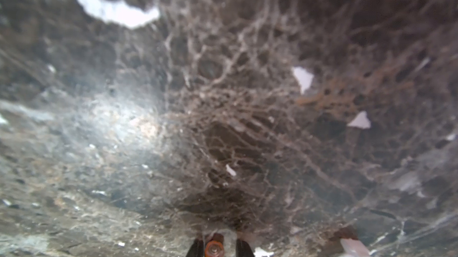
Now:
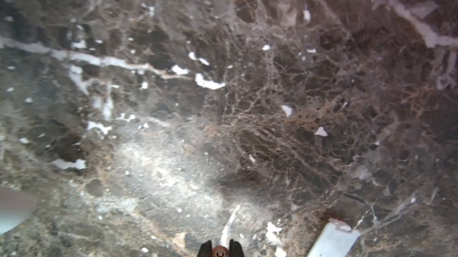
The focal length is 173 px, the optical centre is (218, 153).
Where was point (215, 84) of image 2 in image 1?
[134, 12]
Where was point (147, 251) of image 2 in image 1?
out of view
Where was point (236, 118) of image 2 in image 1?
[195, 98]
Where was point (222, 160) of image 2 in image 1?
[177, 176]
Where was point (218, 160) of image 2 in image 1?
[171, 176]
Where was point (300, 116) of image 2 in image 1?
[328, 91]
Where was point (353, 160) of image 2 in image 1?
[400, 165]
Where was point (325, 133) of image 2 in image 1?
[368, 124]
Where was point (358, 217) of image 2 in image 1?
[381, 233]
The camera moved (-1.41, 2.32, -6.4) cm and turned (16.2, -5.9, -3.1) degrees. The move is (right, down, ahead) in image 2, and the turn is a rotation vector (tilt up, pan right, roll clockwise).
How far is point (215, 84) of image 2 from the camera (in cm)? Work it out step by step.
Same point in image 1: (134, 12)
Lens distortion: small, but non-square pixels can throw off triangulation
Depth by eye ~ 12.2 cm
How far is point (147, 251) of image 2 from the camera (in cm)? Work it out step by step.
Same point in image 1: out of view, so can't triangulate
Depth by eye ~ 15.9 cm
